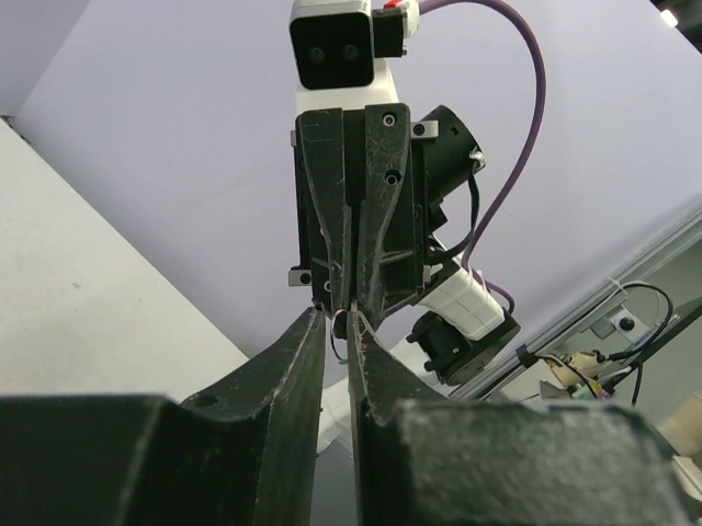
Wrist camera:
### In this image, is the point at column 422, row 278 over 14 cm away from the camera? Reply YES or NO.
YES.

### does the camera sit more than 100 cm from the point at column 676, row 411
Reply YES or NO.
YES.

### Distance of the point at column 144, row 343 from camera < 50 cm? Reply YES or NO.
NO.

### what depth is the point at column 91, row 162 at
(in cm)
85.1 cm.

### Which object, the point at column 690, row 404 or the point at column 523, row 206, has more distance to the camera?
The point at column 690, row 404.

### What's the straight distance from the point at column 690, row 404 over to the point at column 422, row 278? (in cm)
300.5 cm.

